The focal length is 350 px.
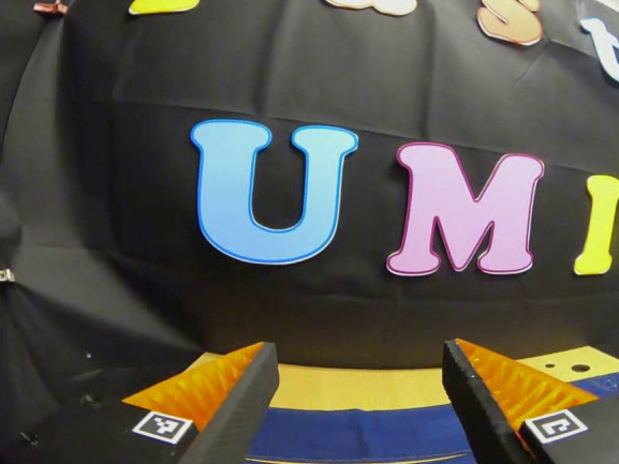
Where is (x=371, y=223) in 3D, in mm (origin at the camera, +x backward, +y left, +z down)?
(-660, -121, -18)

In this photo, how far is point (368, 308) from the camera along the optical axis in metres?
0.707

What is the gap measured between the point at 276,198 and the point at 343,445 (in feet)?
1.709

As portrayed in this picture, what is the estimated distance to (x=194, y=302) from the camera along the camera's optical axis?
28.45 inches

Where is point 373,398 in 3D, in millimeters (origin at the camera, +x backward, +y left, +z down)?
(-626, -116, 395)

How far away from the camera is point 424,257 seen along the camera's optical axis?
25.94 inches

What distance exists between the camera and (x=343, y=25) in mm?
602

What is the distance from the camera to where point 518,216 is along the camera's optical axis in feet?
2.090

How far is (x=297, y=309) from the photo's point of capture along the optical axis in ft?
2.370

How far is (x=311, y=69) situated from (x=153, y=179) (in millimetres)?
415

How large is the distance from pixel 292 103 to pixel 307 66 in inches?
3.75

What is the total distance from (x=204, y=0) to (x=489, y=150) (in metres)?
0.766

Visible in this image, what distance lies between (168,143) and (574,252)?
963 millimetres

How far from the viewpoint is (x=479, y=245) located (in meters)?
0.654

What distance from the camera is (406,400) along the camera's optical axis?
610 mm

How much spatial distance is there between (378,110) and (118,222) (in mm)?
617

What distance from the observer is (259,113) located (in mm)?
634

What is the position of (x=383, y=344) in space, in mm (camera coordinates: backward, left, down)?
(-734, -159, 296)
